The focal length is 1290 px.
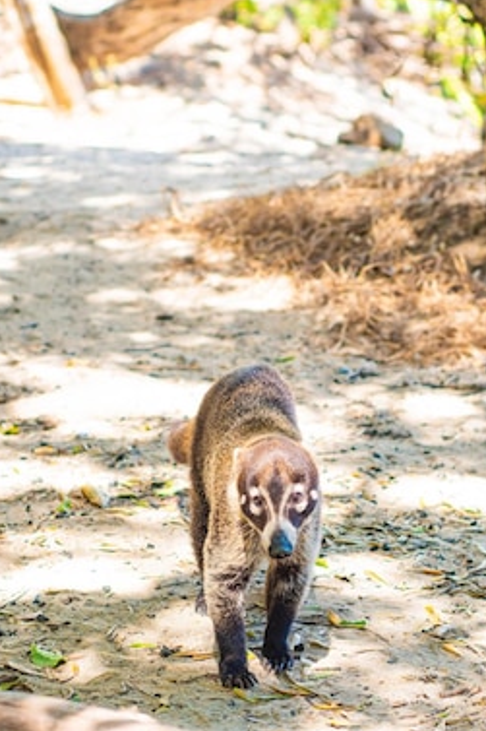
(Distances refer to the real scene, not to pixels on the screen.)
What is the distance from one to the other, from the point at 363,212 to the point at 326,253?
414mm

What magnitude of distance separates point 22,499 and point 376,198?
13.1 feet

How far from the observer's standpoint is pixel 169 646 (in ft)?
12.8

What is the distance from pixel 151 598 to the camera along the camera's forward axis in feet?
13.8

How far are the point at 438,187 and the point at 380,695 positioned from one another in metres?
5.03

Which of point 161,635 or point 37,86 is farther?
point 37,86

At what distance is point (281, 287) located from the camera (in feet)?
25.4

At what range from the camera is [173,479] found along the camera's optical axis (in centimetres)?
533

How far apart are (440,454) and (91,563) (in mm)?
1919

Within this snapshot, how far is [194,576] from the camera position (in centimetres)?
441

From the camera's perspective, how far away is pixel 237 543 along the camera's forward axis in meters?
3.77

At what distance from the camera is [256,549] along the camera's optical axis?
3.79 meters

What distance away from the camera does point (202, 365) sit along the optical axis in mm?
6709

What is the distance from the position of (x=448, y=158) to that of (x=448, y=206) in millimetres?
919

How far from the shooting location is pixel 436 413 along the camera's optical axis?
6.21 m

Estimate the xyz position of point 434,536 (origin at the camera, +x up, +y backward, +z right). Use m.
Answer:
(-0.64, -4.85, 0.72)

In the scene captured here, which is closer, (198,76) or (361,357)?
(361,357)

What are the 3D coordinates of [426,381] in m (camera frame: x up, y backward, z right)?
(-0.08, -6.62, 0.94)

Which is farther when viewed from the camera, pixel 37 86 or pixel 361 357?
pixel 37 86

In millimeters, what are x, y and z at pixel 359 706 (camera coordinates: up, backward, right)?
(-952, -3585, 325)

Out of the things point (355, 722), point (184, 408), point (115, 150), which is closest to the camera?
point (355, 722)

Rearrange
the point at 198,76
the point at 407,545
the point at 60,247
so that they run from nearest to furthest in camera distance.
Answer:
the point at 407,545
the point at 60,247
the point at 198,76

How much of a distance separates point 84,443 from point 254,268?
2576 millimetres
